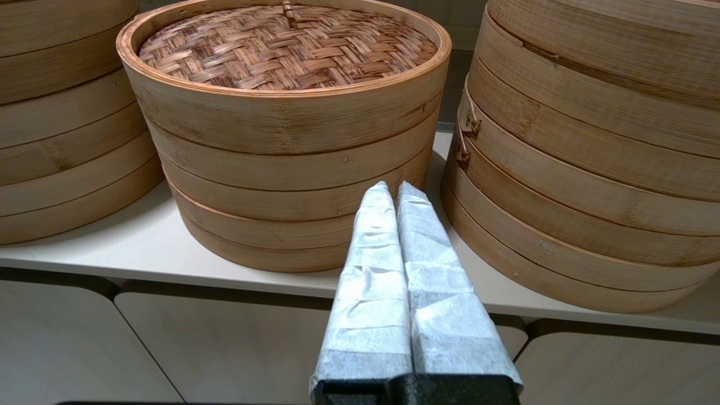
How far is pixel (31,346) from me, looking through this camera? Reply in plain English.

The distance between the lens and pixel (31,346) is 43.7 cm.

Is pixel (253,23) set back farther from the camera than pixel (106,180)?

No.

How far back from the lens is pixel (91,84)? Reply in plain English.

From the look of it, pixel (91,84) is 30.9 cm from the camera.

what is distance between pixel (106,180) and pixel (255,76)
Reply in plain English.

Going straight from pixel (106,180) to pixel (255,76) covers 21.4 cm.

How far from the camera would you say pixel (448,201) is? Reply in plain English.

From where the picture was taken, pixel (448,201) is about 37.8 cm away.

For pixel (192,378) and pixel (255,76), whose distance to the camera is larger? Reply in plain English.

In terms of distance to the camera, between pixel (192,378) and pixel (255,76) the larger belongs to pixel (192,378).

Pixel (192,378) from pixel (253,23), distance? Reply in plain English.

The straight-line distance between pixel (192,378) and pixel (253,23) is 43.9 cm.

